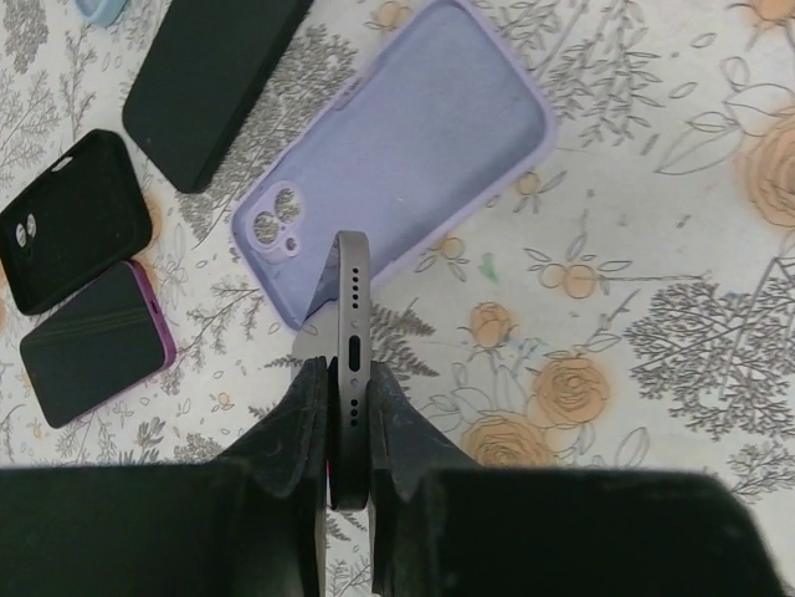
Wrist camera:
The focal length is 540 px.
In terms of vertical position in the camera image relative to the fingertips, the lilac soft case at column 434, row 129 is further up.
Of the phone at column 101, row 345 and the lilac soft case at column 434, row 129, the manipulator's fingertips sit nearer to the lilac soft case.
